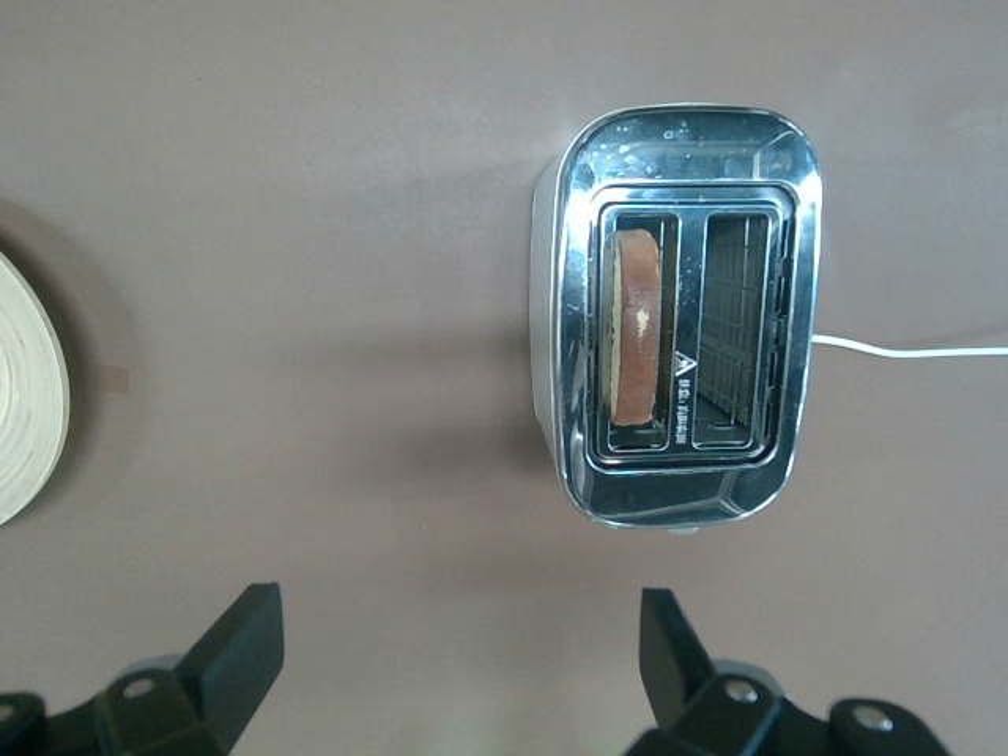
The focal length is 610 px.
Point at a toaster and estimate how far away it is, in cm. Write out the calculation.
Pixel: (678, 315)
Endpoints: (658, 527), (682, 104)
Size in pixels = √((682 - 658)² + (527 - 104)²) = 424 px
Physical size ≈ 24.8 cm
Distance from the camera = focal length × physical size / size in pixels = 610 × 24.8 / 424 = 35.7 cm
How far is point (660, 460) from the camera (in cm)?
37.2
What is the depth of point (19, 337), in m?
0.49
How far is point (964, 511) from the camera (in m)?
0.59
